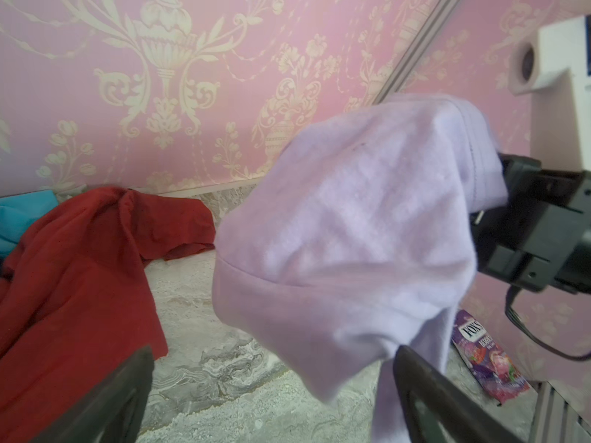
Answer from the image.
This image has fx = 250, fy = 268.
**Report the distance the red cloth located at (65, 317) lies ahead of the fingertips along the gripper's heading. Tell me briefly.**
13.1 centimetres in the pointing direction.

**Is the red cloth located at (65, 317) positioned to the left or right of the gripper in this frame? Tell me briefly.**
Confirmed: left.

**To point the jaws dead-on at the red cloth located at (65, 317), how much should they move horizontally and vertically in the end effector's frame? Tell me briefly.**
Move the gripper 21.7 centimetres left and 11.8 centimetres down.

